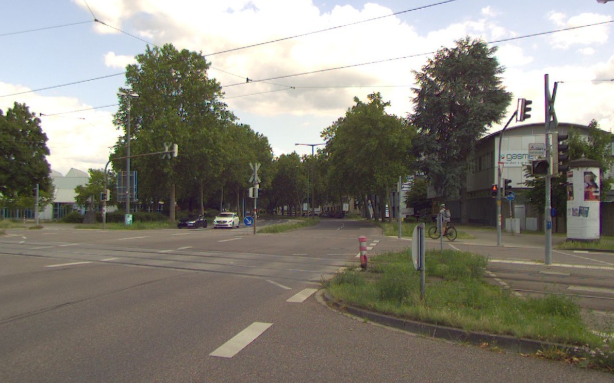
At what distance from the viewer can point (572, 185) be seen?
27.7 m

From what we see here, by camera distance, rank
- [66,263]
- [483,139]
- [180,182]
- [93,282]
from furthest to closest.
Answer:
[180,182] > [483,139] > [66,263] > [93,282]

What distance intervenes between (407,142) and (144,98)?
2591cm

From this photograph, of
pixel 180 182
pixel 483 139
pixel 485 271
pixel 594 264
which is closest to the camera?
pixel 485 271

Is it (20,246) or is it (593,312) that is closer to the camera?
(593,312)

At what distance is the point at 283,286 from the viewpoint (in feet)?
29.1

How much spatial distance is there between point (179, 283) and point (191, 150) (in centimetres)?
4129

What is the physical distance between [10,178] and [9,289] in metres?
50.5

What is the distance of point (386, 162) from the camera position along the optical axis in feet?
167

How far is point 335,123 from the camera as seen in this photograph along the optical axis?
206 ft

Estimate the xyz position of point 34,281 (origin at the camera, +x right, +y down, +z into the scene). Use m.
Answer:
(-4.89, 1.56, 8.66)

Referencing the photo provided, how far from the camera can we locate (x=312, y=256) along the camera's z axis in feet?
49.4

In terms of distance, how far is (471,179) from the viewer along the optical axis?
2295 inches

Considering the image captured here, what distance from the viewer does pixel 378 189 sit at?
61787 mm

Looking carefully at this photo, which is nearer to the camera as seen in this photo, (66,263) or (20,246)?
(66,263)

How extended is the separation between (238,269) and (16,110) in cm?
5411

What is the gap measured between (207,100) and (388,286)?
4934cm

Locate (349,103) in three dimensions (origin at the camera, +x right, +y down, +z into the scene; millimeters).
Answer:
(4009, -8243, 50232)

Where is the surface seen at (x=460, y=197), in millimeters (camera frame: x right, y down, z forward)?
(15455, 660, 53320)

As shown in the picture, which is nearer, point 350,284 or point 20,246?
point 350,284

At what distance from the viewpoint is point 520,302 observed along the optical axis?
24.3ft

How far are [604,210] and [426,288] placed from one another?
35600 millimetres

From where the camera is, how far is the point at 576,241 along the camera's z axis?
77.0 feet
